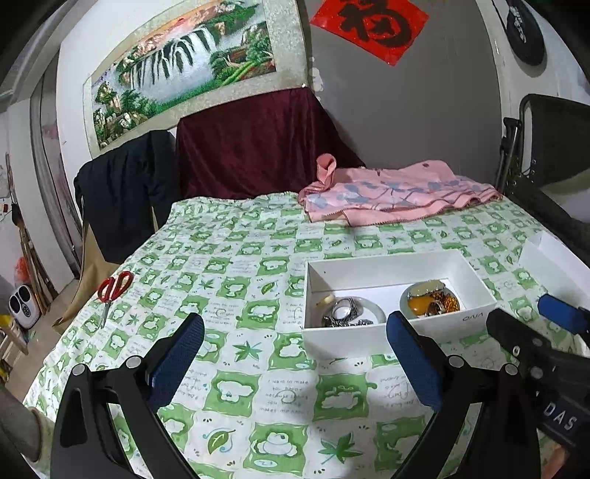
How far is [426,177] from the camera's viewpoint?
0.589 metres

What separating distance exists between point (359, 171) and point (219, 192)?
43.0cm

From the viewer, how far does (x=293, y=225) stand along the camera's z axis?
1.391ft

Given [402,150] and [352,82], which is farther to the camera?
[402,150]

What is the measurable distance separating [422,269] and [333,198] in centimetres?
28.4

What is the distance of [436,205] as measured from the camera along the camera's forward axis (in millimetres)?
384

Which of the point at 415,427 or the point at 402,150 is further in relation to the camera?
the point at 402,150

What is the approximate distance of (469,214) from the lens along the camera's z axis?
1.221ft

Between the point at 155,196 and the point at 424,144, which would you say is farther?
the point at 155,196

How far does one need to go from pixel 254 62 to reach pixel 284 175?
1.441 feet

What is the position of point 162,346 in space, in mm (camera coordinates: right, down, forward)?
(-54, 39, 74)

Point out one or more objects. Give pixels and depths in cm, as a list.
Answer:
- pink flowered cloth (398, 194): 44.6 cm

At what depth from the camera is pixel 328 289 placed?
0.260 m

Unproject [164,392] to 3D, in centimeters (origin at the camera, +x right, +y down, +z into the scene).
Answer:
(-4.9, 5.3, 6.1)

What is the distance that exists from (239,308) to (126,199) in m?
0.772

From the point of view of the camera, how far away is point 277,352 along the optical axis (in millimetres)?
198

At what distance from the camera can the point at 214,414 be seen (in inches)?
5.67

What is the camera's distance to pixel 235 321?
237 mm
